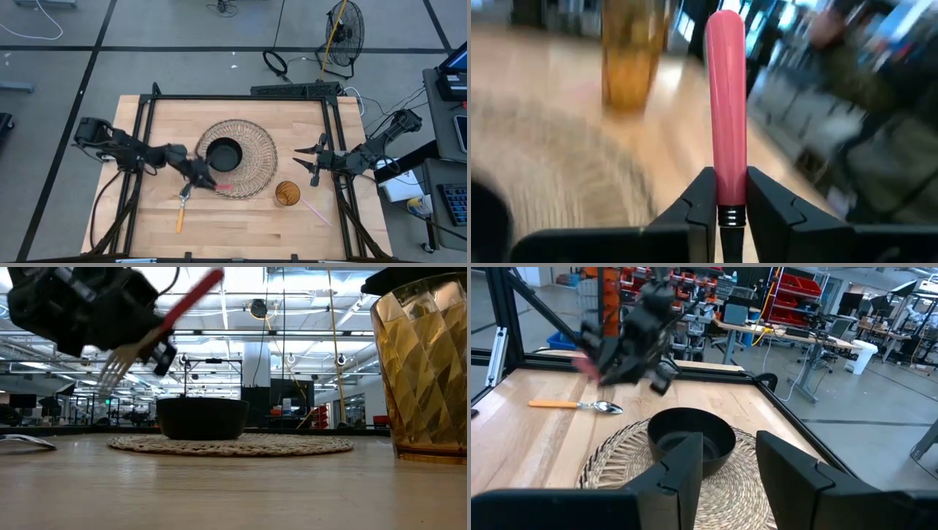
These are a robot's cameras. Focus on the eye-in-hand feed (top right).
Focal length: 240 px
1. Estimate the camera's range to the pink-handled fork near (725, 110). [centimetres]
Maybe 9.4 centimetres.
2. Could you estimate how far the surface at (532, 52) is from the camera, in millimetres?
About 415 millimetres from the camera.
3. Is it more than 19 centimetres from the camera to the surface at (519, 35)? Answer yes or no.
Yes.
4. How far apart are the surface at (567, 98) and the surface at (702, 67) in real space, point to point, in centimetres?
Close to 38.5 centimetres.
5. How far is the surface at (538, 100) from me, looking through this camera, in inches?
12.4 inches.
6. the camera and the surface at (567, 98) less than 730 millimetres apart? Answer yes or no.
Yes.
